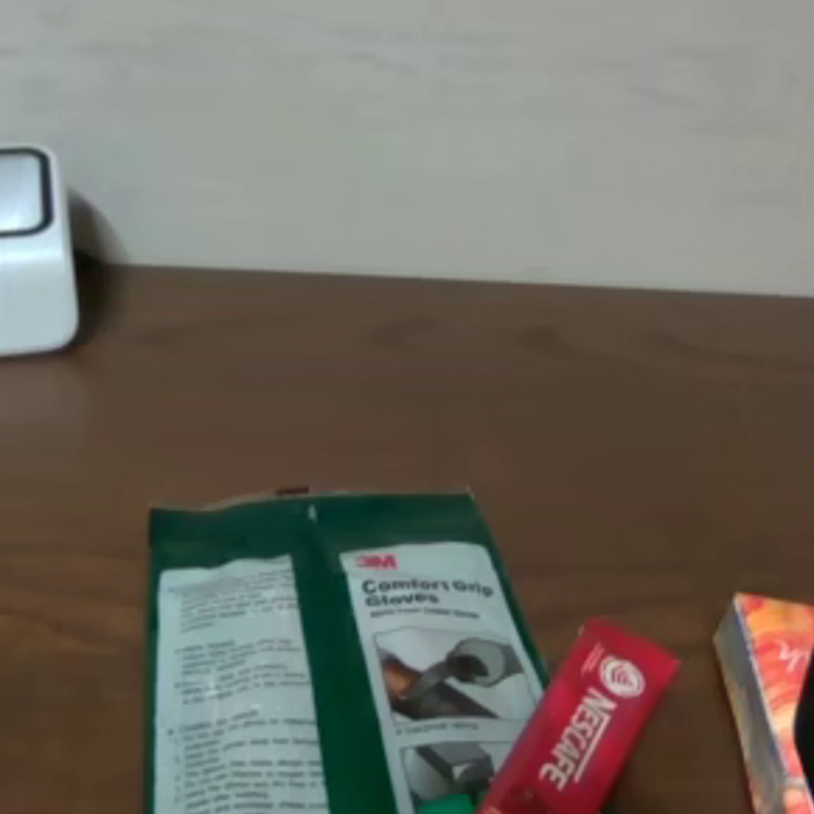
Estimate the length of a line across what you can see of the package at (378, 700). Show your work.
Physical span ≈ 12.6 cm
Opposite edges: (150, 700), (537, 700)
Span in the image = 537 - 150 = 387 px
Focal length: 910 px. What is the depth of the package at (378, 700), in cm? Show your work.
Distance = focal length * physical span / span in the image = 910 * 12.6 / 387 = 29.6 cm
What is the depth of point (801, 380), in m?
0.508
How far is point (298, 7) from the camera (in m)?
0.531
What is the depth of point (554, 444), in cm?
44.7
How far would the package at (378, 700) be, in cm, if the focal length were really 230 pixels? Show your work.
Distance = focal length * physical span / span in the image = 230 * 12.6 / 387 = 7.5 cm
